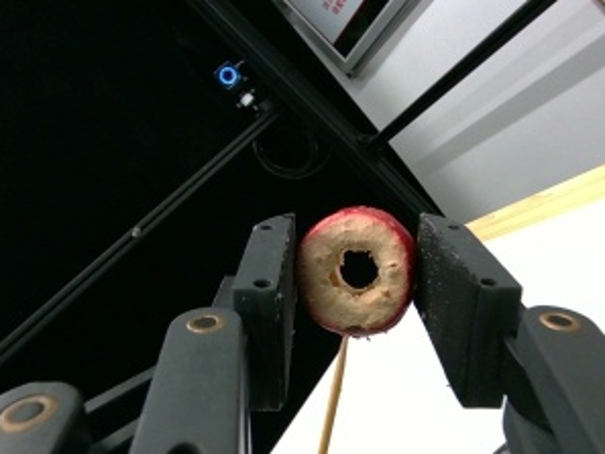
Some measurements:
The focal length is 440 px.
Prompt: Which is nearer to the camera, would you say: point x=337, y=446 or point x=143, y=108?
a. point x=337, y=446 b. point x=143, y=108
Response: a.

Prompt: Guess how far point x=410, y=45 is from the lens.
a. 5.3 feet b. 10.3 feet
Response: a.

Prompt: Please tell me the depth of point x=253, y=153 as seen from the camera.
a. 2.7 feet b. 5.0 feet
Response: b.

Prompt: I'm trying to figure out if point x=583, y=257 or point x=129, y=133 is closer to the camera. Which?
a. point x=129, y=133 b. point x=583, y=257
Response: b.

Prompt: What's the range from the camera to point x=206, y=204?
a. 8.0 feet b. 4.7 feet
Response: b.

